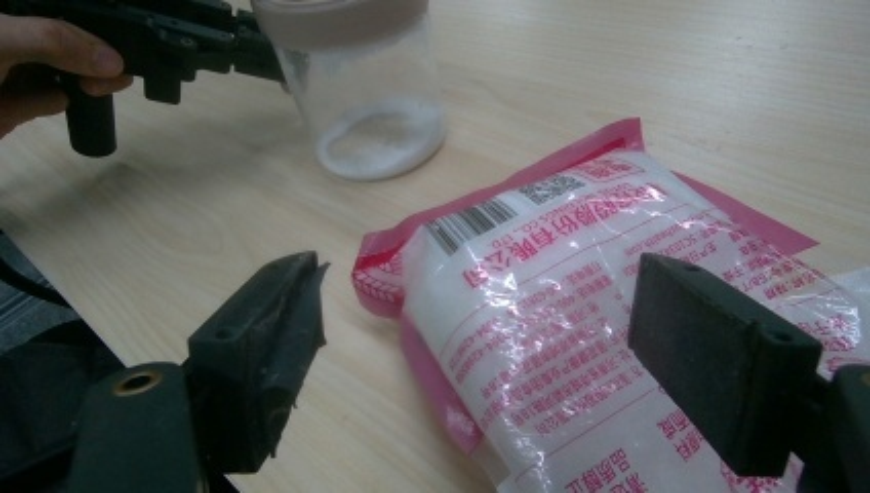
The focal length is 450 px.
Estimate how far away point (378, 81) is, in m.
0.206
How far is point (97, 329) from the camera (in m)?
0.199
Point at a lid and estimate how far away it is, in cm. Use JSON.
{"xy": [306, 25], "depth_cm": 18.5}
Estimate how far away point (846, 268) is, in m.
0.173
